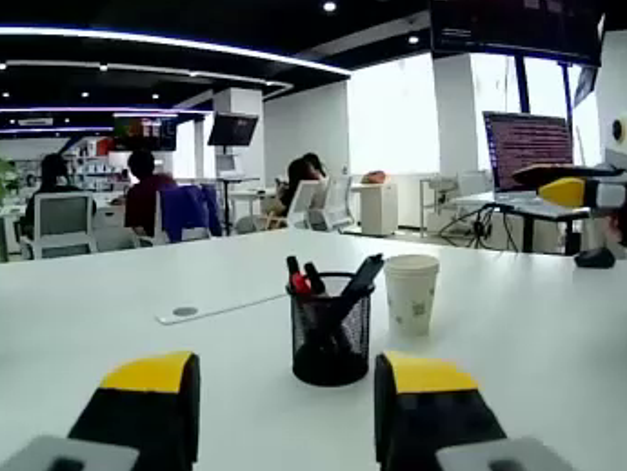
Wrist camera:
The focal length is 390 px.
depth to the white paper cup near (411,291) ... 455 mm
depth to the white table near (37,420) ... 250 mm
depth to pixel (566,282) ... 593 mm
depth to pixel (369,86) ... 5275 mm
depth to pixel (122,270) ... 796 mm
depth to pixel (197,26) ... 3861 mm
